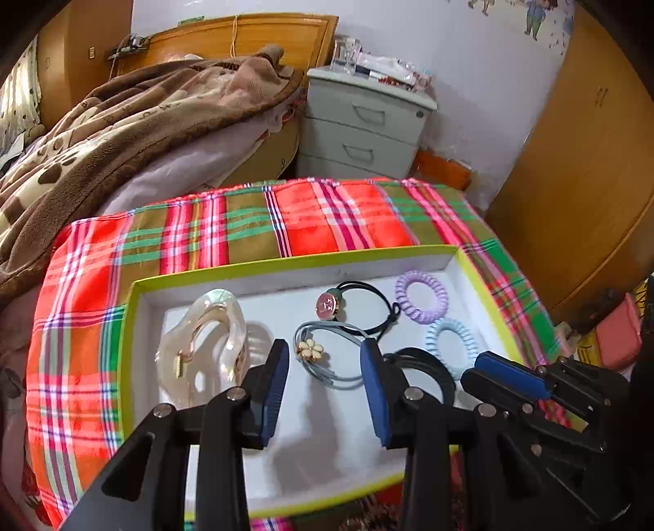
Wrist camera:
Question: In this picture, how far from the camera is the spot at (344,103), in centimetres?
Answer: 62.5cm

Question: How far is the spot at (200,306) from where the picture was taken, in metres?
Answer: 0.135m

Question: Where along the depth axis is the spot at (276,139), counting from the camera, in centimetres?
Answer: 65.1cm

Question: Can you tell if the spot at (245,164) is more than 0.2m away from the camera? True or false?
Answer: true

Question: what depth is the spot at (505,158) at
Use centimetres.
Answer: 93.6cm

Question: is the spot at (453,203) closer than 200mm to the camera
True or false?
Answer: false

